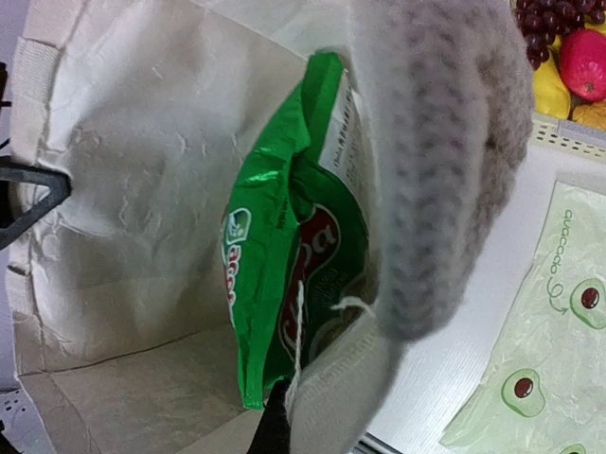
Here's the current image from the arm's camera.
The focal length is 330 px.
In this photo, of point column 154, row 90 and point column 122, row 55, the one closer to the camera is point column 122, row 55.
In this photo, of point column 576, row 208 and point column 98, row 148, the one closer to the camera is point column 98, row 148.
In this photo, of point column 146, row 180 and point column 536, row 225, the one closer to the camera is point column 146, row 180.
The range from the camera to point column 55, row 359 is 20.8 centimetres.
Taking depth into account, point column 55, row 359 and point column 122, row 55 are 25.1 centimetres apart.
